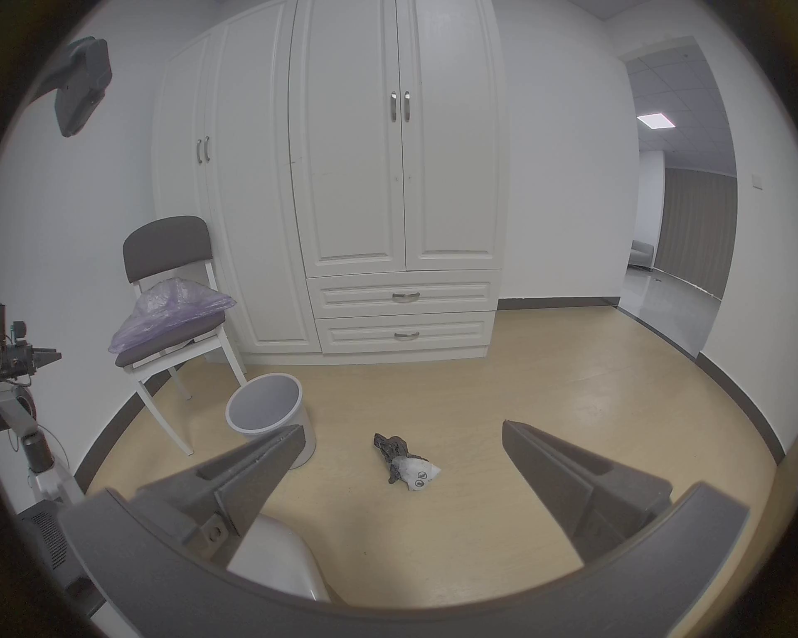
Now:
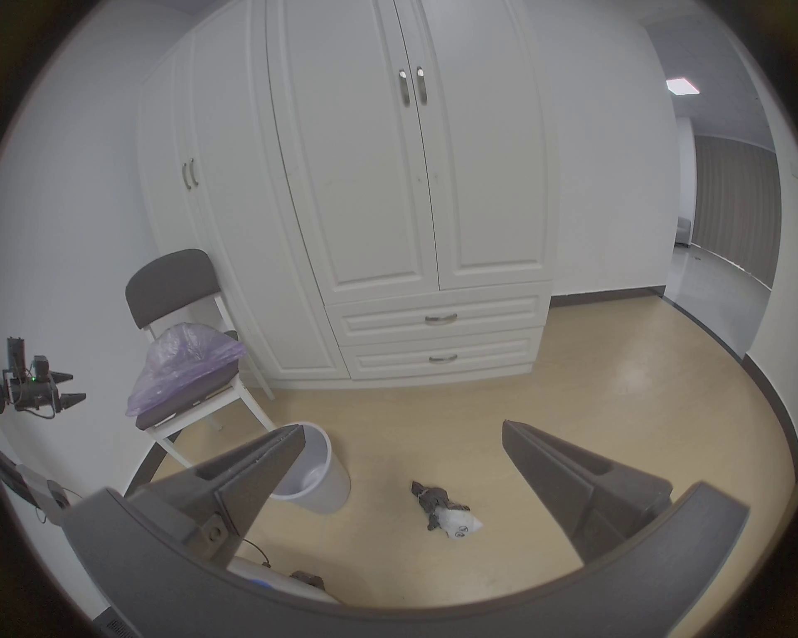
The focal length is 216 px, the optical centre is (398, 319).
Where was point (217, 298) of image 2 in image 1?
[207, 264]
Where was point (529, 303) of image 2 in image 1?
[482, 289]
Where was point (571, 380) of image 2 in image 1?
[523, 364]
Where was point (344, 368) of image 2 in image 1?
[317, 342]
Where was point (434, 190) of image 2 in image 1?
[407, 188]
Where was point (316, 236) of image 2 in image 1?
[308, 216]
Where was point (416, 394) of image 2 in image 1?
[381, 370]
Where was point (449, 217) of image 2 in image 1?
[418, 211]
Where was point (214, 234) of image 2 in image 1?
[215, 206]
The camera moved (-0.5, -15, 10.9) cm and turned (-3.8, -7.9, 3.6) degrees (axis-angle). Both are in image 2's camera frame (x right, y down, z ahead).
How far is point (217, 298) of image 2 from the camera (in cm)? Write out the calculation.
Same point in image 1: (207, 264)
Lens distortion: too large to triangulate
Depth ≈ 68.9 cm
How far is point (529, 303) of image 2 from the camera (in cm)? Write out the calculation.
Same point in image 1: (482, 289)
Lens distortion: too large to triangulate
Depth ≈ 68.1 cm
